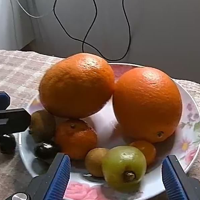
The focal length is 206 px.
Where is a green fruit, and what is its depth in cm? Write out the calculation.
Pixel: (124, 164)
Opposite edges: (101, 169), (146, 169)
Span in the image = 146 - 101 = 45 px
Physical span ≈ 3.3 cm
Distance from the camera = focal length * physical span / span in the image = 206 * 3.3 / 45 = 15.1 cm
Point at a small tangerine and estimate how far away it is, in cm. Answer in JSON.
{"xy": [76, 138], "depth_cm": 17.1}
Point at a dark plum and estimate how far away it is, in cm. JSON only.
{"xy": [6, 143], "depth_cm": 19.3}
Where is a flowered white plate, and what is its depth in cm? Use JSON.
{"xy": [193, 109], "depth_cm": 19.6}
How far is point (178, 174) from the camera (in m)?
0.095
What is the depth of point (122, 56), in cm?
62.4
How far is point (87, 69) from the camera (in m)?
0.172
